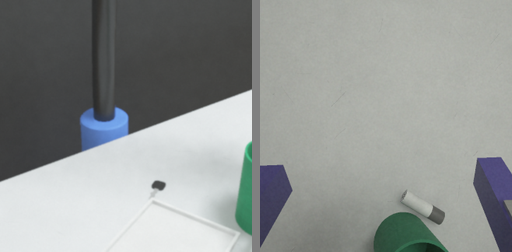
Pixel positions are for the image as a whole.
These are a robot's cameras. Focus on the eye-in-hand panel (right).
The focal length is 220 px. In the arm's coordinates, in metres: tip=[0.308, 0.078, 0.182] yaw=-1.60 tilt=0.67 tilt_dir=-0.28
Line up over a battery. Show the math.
Battery: pixel (422, 206)
Going straight down, the gripper lands at: (367, 157)
Error right in the picture ≈ 0.080 m
Error up in the picture ≈ -0.076 m
Picture right, in the arm's axes = (cos(yaw), sin(yaw)) = (cos(-1.60), sin(-1.60)) = (-0.029, -1.000)
Picture up, in the arm's axes = (-sin(yaw), cos(yaw)) = (1.000, -0.029)
Move = error right × picture right + error up × picture up = 0.080 × (-0.029, -1.000) + (-0.076) × (1.000, -0.029) = (-0.078, -0.078) m
Target = tip + move = (0.308, 0.078) + (-0.078, -0.078) = (0.230, 0.000) m
Distance to move = √((-0.078)² + (-0.078)²) = 0.110 m
Lined up before the move (within 0.02 m)? 0.110 ≥ 0.02, so no
